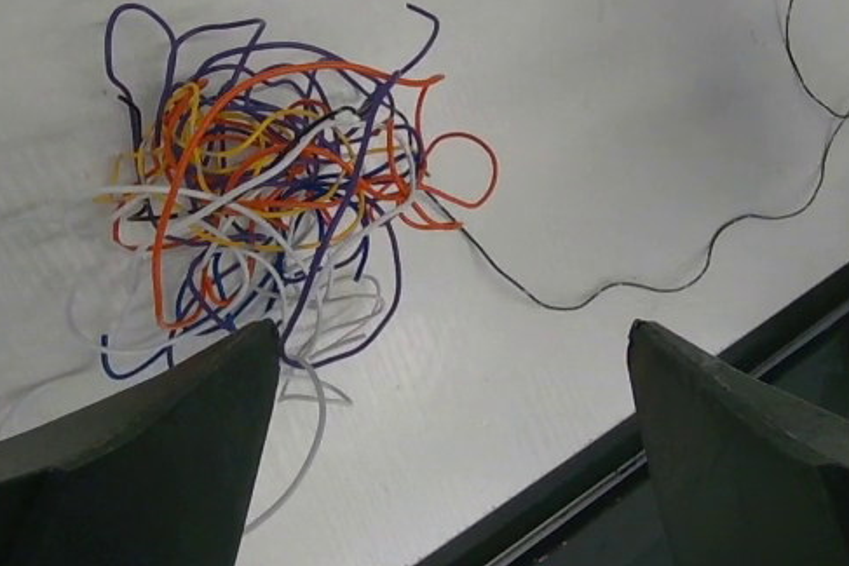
I need the approach-axis distance from the fingertips to the knot at pixel 267,183. Answer in inches. A rough figure will do. Answer in a sentence.
Along the gripper's pointing direction, the knot at pixel 267,183 lies ahead of the fingertips by 4 inches.
Is the gripper pointing at the knot at pixel 267,183 tightly enough, meaning within 1 inch?
No.
